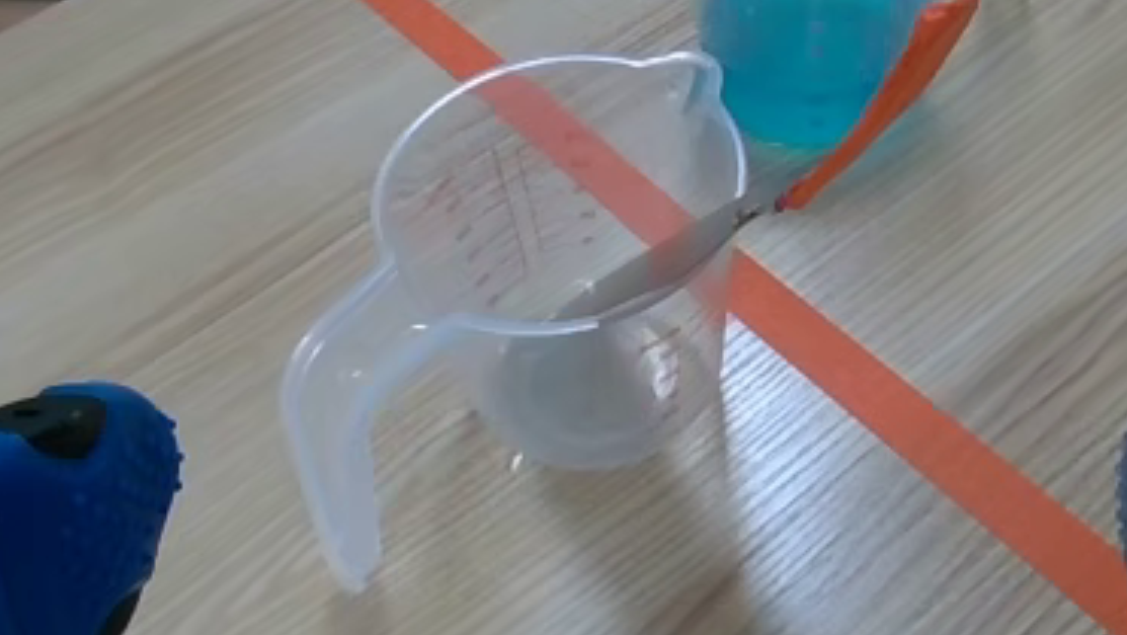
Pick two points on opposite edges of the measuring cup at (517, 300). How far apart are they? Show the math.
Actual size ≈ 10.8 cm
Opposite edges: (431, 111), (593, 465)
Apparent size = √((593 − 431)² + (465 − 111)²) = 389 px
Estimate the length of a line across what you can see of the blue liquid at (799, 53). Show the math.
Actual size ≈ 6.0 cm
Opposite edges: (712, 53), (900, 53)
Apparent size = 900 − 712 = 188 px
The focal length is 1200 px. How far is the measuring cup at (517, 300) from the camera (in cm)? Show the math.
Distance = focal length × actual size / apparent size = 1200 × 10.8 / 389 = 33.3 cm
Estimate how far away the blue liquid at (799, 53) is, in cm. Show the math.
Distance = focal length × actual size / apparent size = 1200 × 6.0 / 188 = 38.3 cm
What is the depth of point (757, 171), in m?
0.41
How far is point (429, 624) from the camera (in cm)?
32.8
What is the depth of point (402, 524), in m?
0.35
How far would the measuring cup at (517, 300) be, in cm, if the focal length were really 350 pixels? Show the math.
Distance = focal length × actual size / apparent size = 350 × 10.8 / 389 = 9.7 cm
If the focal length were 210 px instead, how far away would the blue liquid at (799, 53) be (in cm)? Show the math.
Distance = focal length × actual size / apparent size = 210 × 6.0 / 188 = 6.7 cm
